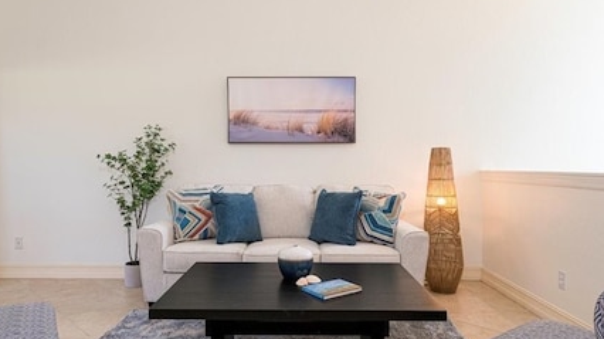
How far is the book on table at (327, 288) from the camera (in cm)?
209.6
